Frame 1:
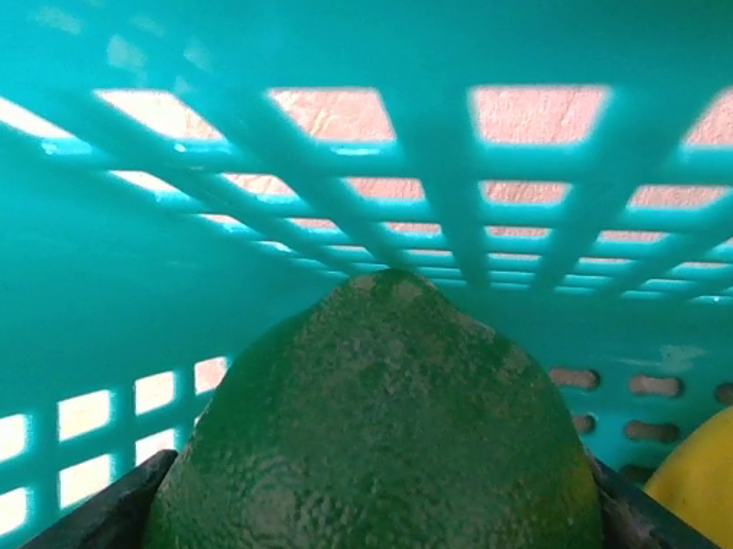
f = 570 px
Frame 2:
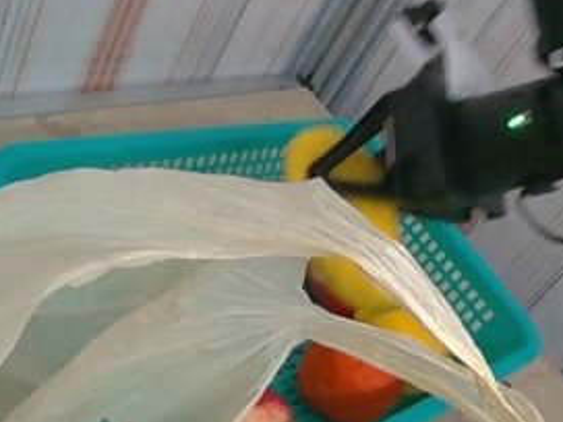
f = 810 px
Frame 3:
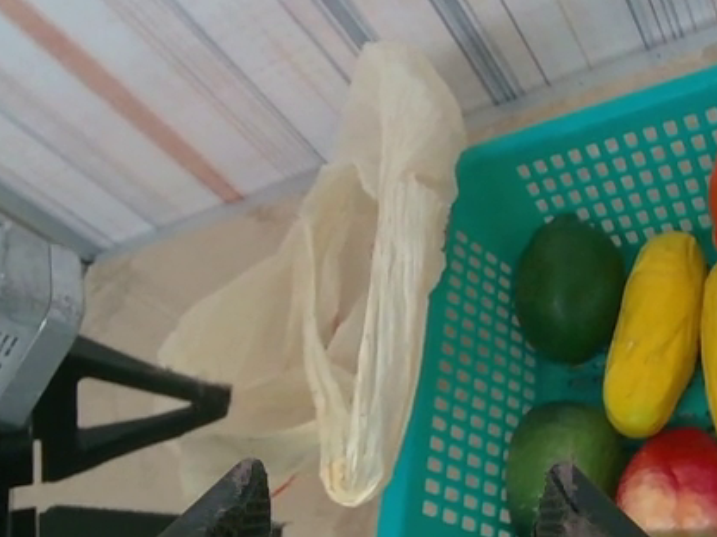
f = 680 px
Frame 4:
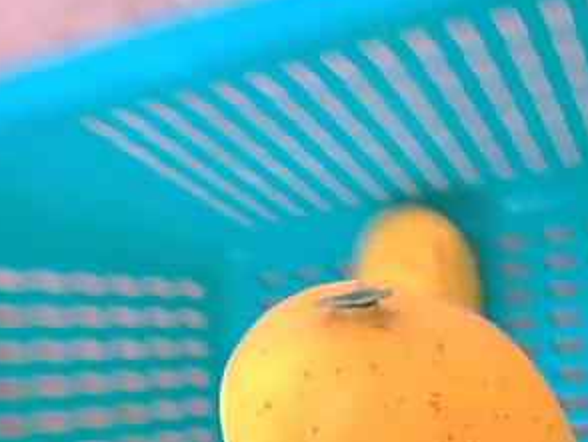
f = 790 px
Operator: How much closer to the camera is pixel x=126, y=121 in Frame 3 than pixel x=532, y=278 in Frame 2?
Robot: 0.119 metres
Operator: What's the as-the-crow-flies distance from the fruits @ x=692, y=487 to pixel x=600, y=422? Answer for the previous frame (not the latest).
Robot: roughly 0.054 metres
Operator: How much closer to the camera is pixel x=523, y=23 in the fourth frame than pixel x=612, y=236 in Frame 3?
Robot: 0.234 metres
